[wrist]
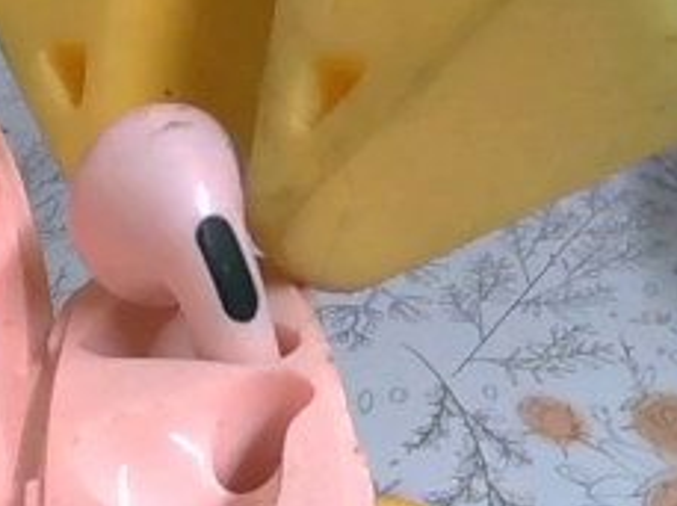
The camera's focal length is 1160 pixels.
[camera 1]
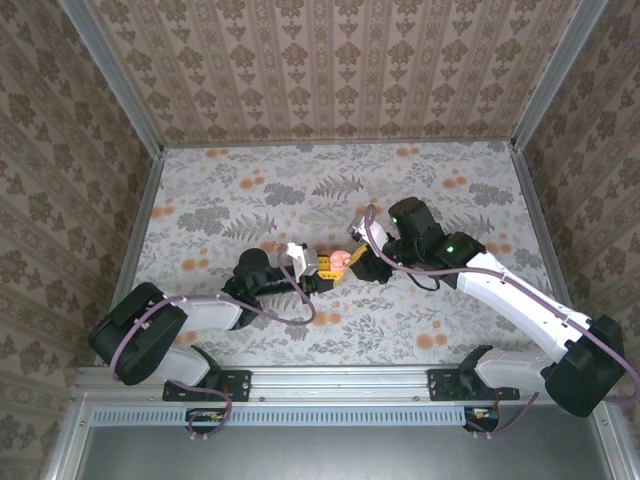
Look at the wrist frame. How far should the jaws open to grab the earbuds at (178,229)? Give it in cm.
Around 1.3 centimeters across.
